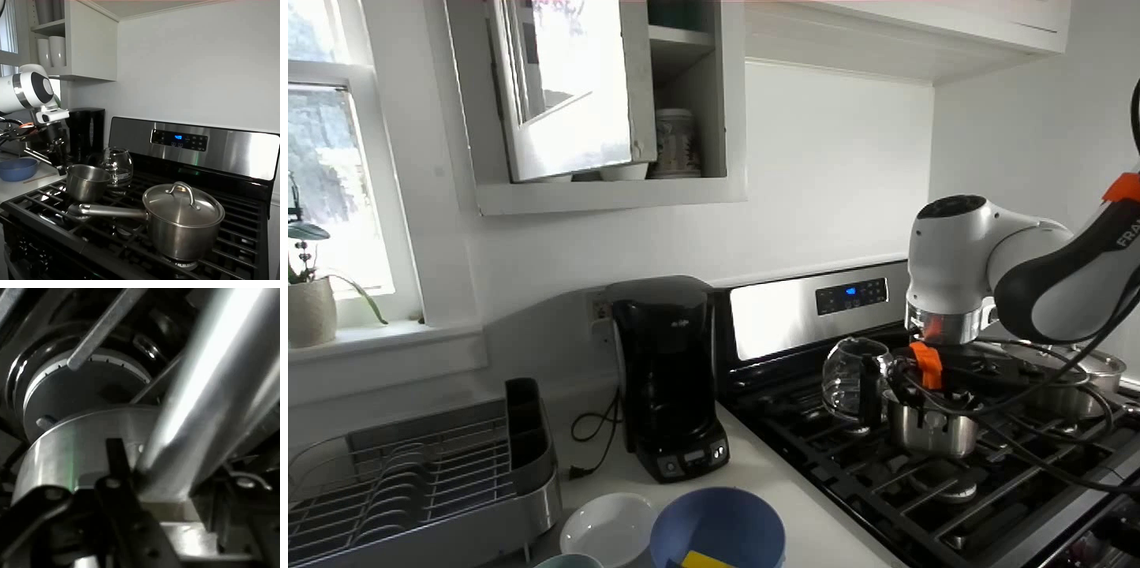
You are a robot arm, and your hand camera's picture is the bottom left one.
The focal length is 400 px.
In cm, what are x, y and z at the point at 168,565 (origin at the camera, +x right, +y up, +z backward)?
(0.5, -2.8, -8.6)

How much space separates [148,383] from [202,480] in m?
0.146

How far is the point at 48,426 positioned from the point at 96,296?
0.322ft

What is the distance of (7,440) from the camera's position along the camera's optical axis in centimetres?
40.4

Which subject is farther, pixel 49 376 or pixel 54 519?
pixel 49 376

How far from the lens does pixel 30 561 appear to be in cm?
10.0

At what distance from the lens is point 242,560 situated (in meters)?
0.102

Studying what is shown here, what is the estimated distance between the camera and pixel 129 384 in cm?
28.9

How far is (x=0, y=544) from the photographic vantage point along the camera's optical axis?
0.094m

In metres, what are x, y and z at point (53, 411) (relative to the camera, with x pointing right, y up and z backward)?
(-0.063, 0.012, -0.289)

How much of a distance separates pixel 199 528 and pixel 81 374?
0.158m

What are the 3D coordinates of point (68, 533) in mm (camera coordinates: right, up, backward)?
(-21, -30, -115)

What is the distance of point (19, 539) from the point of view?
96 mm

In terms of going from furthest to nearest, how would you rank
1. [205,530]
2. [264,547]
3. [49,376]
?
[49,376] → [205,530] → [264,547]

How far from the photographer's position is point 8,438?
1.322 feet

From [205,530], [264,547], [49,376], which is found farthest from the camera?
[49,376]

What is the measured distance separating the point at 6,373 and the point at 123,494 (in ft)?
0.733

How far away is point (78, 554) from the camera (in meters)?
0.120

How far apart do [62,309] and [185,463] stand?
0.192 meters

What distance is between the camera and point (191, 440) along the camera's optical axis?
117 millimetres

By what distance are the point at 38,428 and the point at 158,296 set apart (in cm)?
12.6
